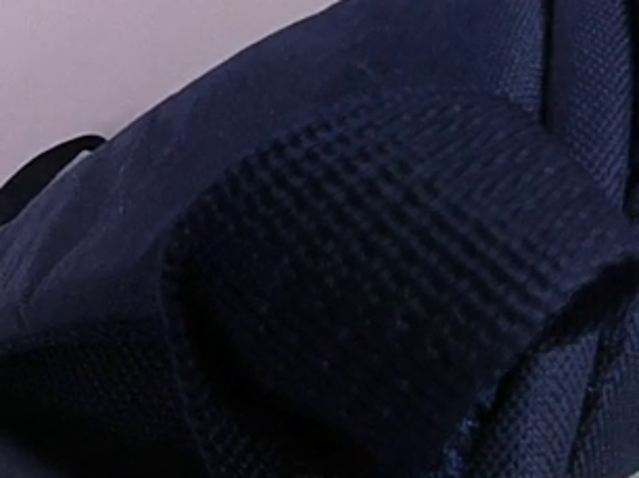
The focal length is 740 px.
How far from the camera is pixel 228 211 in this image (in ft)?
0.211

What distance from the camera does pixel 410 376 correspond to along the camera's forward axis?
55mm

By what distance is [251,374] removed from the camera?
63 millimetres

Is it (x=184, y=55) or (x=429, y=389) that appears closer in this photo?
(x=429, y=389)

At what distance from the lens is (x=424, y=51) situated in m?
0.092

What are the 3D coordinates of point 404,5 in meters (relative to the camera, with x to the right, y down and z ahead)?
(0.012, -0.033, 0.101)

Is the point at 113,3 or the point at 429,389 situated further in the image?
the point at 113,3

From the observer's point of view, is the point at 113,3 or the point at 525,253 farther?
the point at 113,3

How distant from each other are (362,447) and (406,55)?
0.054m

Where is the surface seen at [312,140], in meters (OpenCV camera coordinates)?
(-0.001, -0.008, 0.063)

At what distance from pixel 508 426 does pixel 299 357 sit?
0.062ft

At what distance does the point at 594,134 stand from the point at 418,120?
0.072 feet

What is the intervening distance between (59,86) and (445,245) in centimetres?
48.3

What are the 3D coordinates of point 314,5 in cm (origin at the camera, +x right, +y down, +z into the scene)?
(-0.7, -19.3, 59.0)

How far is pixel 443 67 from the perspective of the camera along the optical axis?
0.288 ft

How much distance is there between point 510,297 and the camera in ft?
0.174

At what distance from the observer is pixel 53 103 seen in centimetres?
48.9

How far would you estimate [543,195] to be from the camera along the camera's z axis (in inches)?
2.27

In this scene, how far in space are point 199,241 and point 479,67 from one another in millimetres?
40

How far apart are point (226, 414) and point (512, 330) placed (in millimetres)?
28

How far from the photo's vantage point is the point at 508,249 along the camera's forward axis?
0.055 metres
